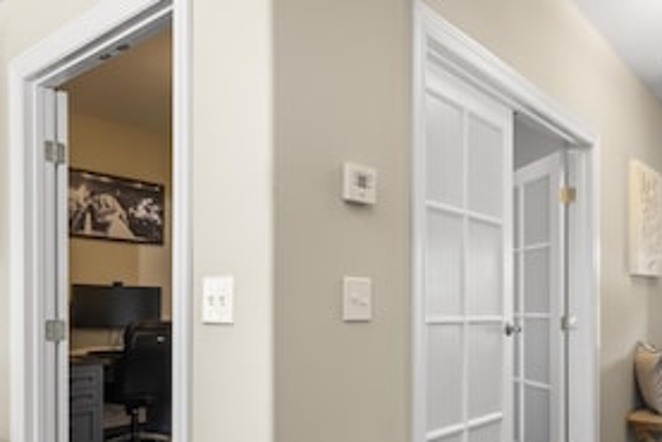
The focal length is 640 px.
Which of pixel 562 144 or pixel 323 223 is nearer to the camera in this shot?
pixel 323 223

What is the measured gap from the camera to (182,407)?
1641 mm

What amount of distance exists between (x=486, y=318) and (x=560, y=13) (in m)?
1.56

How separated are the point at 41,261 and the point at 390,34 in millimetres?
1577

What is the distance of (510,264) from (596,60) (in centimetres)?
146

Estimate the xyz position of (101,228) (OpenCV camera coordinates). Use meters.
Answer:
(-1.80, 0.08, 4.94)

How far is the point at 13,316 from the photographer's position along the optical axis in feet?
7.94

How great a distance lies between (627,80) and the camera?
4.16 metres

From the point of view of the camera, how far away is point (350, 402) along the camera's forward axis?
1700 mm

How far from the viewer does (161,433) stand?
488cm

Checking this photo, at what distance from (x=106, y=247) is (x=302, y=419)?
3883mm

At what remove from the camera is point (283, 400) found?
1.50 meters

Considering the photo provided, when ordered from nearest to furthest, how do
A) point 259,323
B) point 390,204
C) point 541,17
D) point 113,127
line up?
point 259,323 < point 390,204 < point 541,17 < point 113,127

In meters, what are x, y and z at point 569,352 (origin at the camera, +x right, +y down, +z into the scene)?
(1.30, 0.73, 3.44)

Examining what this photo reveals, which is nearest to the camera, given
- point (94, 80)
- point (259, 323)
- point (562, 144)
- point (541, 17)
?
point (259, 323)

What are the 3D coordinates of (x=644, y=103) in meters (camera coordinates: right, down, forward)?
(2.10, -0.75, 4.48)

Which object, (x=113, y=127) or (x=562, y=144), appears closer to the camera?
(x=562, y=144)

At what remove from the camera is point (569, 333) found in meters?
3.45

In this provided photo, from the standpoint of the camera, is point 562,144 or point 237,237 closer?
point 237,237

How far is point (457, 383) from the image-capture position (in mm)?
2402

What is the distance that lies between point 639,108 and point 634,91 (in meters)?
0.15

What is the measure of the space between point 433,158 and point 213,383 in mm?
1205

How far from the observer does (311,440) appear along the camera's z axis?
1.56m
